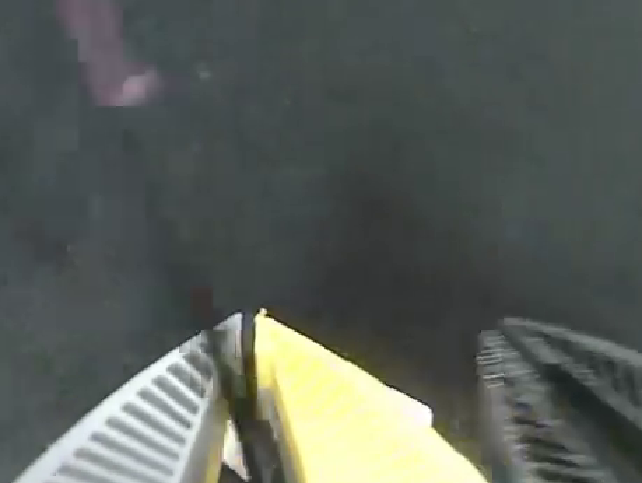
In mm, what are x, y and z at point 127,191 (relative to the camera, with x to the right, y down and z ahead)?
(-66, -17, 215)

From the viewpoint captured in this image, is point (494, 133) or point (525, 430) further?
point (494, 133)

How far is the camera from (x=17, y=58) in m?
0.207

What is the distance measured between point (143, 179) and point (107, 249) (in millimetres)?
28

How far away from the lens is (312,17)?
0.260 metres

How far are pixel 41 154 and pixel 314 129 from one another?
10.2 cm

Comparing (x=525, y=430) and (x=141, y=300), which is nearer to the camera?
(x=525, y=430)

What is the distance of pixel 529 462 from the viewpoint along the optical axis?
135 millimetres

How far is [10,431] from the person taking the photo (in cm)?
18.8

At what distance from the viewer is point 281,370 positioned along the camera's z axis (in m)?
0.114

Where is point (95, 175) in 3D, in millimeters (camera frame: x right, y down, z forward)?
(-76, -22, 211)

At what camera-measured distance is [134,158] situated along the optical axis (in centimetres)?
21.8

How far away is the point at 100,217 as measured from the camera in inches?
8.25

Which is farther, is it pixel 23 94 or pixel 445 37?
pixel 445 37

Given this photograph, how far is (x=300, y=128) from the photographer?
0.248 metres

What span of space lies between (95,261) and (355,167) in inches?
4.24

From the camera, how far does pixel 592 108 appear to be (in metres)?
0.320

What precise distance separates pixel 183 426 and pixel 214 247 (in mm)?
131

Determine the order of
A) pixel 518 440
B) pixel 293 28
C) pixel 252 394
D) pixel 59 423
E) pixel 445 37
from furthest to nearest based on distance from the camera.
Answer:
pixel 445 37, pixel 293 28, pixel 59 423, pixel 518 440, pixel 252 394

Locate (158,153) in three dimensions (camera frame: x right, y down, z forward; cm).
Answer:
(-5.8, -3.1, 22.2)

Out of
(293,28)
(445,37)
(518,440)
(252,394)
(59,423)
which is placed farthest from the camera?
(445,37)

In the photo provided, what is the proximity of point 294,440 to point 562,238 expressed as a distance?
0.231m

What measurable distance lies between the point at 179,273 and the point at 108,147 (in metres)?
0.050
